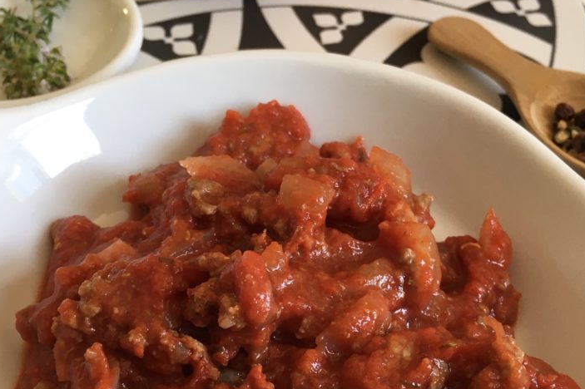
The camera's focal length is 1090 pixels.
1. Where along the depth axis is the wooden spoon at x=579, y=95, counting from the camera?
31.9 cm
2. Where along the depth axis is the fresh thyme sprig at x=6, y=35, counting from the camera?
30.9 cm
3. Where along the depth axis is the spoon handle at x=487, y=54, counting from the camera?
32.6 cm
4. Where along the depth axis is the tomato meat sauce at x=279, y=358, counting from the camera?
23.7 cm
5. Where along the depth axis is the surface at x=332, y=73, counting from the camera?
28.4 cm
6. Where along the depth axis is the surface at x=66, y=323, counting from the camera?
23.5 cm
